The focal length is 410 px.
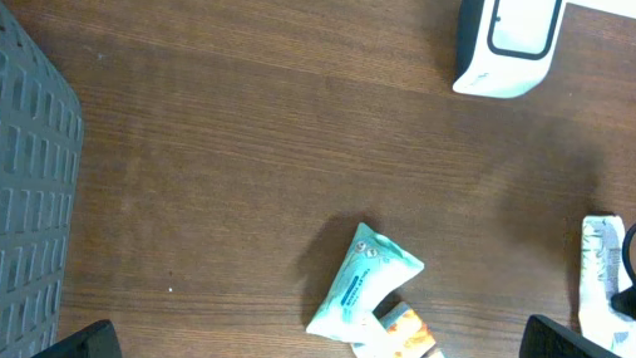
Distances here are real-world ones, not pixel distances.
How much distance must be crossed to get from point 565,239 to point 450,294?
0.538 feet

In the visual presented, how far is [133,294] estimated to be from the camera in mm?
400

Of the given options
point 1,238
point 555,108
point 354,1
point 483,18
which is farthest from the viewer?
point 555,108

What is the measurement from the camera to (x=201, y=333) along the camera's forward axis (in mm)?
407

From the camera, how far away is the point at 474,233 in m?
0.466

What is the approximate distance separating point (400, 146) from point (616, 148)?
291 mm

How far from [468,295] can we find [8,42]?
1.520 ft

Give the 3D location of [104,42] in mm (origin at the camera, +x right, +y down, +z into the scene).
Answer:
(-216, -138, 419)

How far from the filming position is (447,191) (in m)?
0.465

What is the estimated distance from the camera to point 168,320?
40.3cm

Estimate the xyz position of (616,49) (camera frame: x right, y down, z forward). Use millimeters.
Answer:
(385, -167, 522)

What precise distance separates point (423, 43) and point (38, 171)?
40.0 cm

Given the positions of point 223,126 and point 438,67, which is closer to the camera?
point 223,126

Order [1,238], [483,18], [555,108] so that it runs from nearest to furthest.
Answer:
[1,238] < [483,18] < [555,108]

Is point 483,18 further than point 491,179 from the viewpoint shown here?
No

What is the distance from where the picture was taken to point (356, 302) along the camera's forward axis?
1.306 feet

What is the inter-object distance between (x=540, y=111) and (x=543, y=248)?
0.166 meters

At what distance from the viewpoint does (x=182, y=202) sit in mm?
416

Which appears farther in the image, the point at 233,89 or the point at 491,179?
the point at 491,179

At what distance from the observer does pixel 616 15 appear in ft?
1.727

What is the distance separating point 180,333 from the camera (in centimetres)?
40.4

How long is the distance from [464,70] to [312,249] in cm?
25.2

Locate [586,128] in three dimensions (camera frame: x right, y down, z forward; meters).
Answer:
(0.337, -0.063, 0.504)
